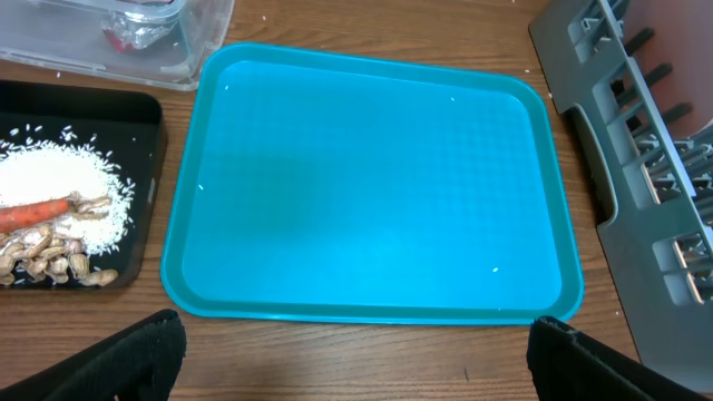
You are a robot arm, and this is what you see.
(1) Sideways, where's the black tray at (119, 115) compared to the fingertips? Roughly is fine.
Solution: Left 24 centimetres.
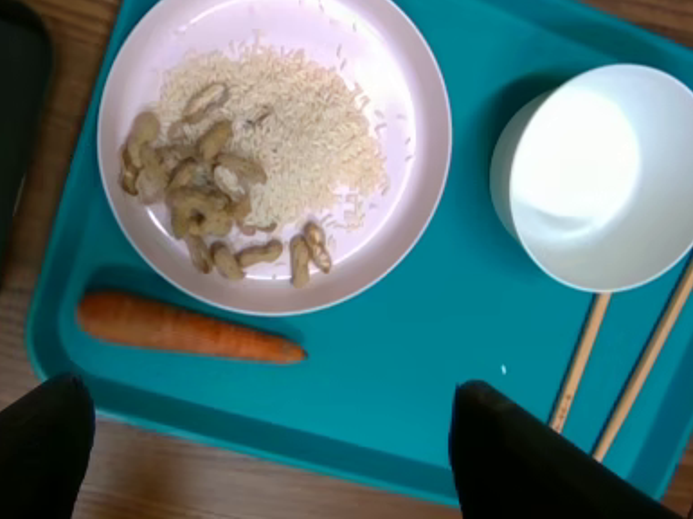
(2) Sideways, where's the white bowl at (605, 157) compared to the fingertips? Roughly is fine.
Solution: Right 20 centimetres.
